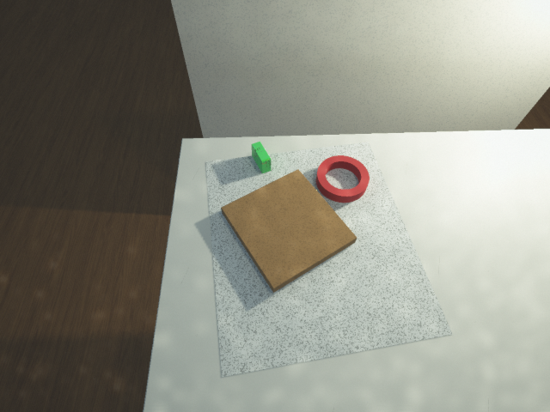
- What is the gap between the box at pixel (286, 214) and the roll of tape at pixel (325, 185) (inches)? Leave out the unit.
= 0.6
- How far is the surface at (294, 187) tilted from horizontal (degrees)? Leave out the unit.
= 0
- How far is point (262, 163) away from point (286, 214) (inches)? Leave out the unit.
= 5.1
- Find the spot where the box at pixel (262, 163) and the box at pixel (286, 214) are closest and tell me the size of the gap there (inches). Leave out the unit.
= 1.6
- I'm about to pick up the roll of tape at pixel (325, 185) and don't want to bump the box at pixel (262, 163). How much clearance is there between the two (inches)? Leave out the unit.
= 4.0
